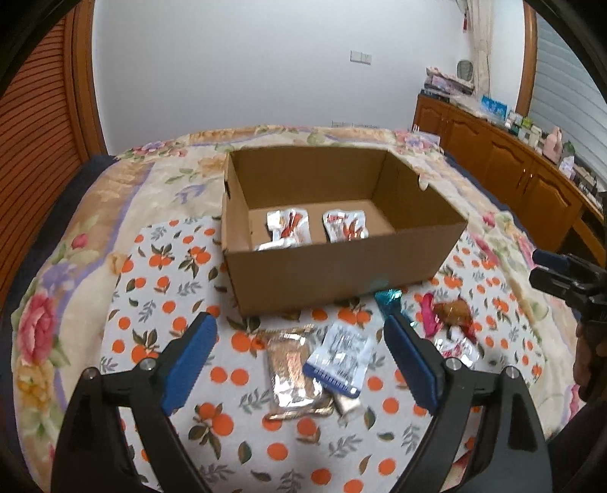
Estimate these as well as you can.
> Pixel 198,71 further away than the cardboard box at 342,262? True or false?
true
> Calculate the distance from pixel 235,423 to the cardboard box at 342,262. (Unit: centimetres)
20.7 centimetres
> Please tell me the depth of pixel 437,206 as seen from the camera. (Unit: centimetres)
31.4 centimetres
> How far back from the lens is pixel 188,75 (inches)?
43.1 inches
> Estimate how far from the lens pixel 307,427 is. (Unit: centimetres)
19.2 centimetres
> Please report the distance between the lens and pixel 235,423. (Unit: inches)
7.4 inches
